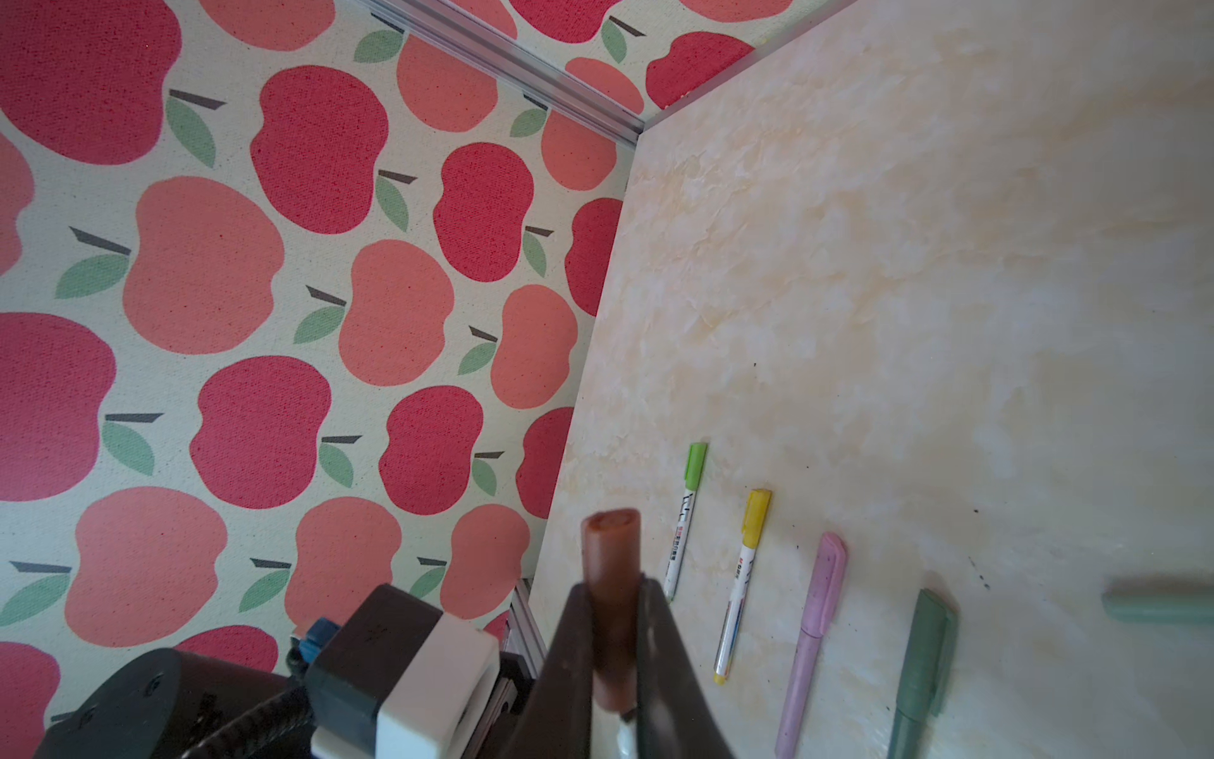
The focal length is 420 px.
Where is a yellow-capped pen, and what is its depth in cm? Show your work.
Position in the image: (760, 496)
Edges: (715, 682), (761, 489)
Span in the image = sqrt((761 - 715)**2 + (682 - 489)**2) = 198 px
Physical span ~ 14.2 cm
Distance = focal length * physical span / span in the image = 420 * 14.2 / 198 = 30.1 cm
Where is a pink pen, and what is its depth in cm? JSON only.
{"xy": [832, 551], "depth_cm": 26.2}
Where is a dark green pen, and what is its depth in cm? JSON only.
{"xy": [933, 625], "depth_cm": 21.1}
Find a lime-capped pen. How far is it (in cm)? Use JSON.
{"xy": [697, 451], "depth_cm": 38.8}
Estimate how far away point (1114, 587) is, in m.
0.171
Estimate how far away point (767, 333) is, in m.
0.354
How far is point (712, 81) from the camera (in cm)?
52.2
